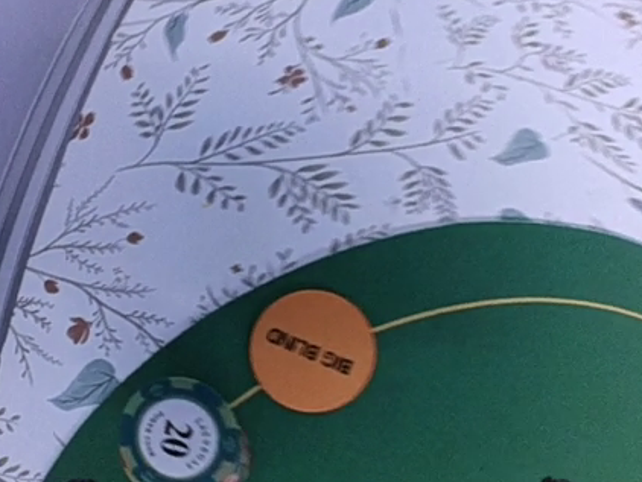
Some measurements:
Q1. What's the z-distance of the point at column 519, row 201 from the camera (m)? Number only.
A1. 0.229

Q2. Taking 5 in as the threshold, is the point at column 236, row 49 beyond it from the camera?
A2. yes

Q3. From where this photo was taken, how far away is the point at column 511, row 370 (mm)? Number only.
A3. 203

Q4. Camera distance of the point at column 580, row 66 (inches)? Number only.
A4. 10.1

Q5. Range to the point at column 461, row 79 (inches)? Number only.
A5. 9.8

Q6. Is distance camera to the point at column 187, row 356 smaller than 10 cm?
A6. no

